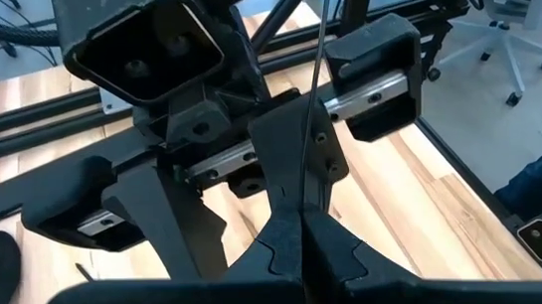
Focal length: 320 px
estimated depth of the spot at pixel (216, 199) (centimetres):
43.6
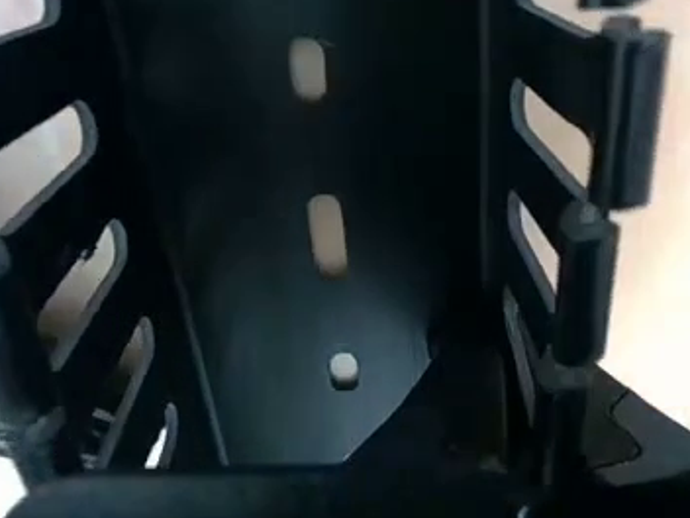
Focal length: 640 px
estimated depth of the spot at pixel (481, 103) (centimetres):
9.5
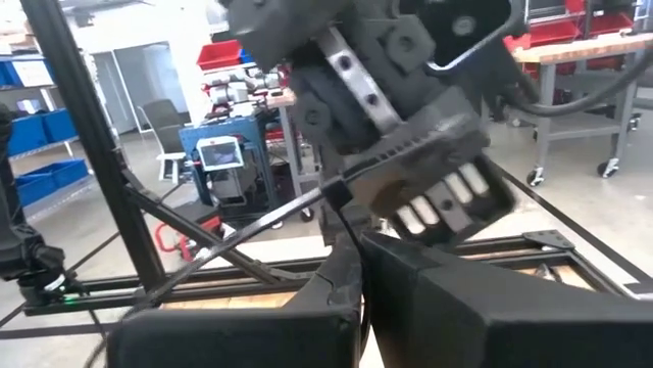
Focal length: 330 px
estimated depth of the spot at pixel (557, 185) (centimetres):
253.8
